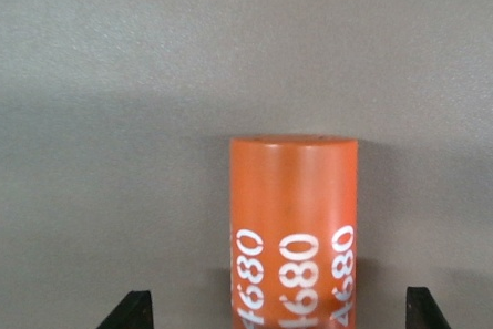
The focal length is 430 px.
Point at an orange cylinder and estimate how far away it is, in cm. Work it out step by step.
Pixel: (295, 182)
Edges: (232, 260), (355, 260)
Size in the image = 355 - 232 = 123 px
True size ≈ 4.3 cm
Depth = focal length · true size / size in the image = 430 · 4.3 / 123 = 15.0 cm
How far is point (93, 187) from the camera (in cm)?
18.0
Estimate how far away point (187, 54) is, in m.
0.17
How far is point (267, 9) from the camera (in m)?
0.17
